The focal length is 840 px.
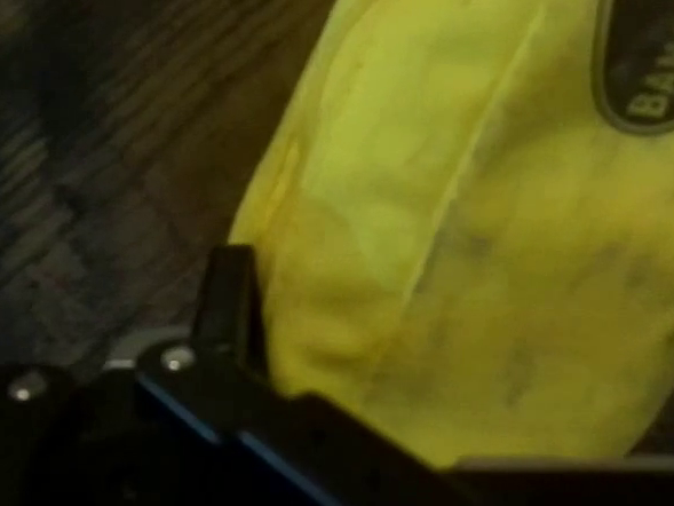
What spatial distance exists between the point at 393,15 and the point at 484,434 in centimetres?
7.1

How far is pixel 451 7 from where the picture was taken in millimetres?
122

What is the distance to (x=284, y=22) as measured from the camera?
0.167 m

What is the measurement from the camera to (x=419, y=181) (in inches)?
5.00

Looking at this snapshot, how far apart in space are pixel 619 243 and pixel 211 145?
0.085 metres

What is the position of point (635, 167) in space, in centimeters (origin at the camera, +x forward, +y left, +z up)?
(12.9, -4.6, 1.3)

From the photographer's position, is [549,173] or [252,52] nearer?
[549,173]

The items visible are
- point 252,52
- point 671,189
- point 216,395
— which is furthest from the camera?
point 252,52

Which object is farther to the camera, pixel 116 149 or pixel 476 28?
pixel 116 149

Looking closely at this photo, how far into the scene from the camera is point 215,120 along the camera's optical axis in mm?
173

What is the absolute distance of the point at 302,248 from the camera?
136 millimetres

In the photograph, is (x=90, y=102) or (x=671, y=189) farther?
(x=90, y=102)

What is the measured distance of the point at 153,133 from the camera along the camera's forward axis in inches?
6.82

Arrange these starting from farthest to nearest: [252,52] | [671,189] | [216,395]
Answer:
1. [252,52]
2. [671,189]
3. [216,395]

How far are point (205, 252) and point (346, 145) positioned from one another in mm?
62

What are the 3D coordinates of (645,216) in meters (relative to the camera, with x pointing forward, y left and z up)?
(0.131, -0.048, 0.006)

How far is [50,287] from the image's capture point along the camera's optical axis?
18.3 cm

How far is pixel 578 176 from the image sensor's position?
12.8 centimetres

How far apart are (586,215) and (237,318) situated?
0.056 m

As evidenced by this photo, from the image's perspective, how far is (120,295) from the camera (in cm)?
18.4

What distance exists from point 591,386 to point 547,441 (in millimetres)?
12

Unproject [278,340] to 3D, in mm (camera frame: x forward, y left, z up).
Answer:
(141, 10, -15)
